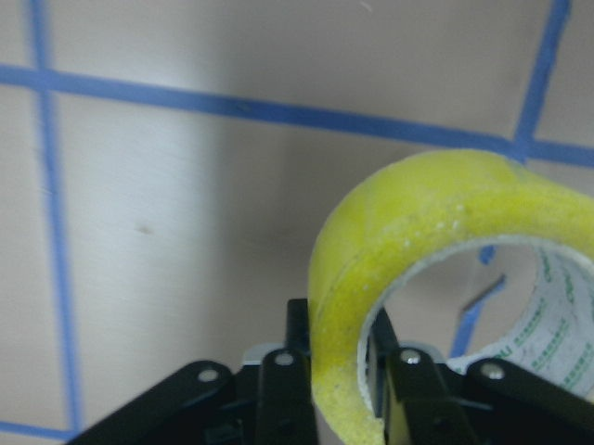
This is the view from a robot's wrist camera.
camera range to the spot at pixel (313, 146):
222 millimeters.
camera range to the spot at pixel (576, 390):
159 millimeters.
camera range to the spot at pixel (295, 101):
214 millimeters.
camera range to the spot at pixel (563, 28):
197 millimeters.
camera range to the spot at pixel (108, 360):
275 millimeters.
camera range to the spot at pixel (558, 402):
94 millimeters.
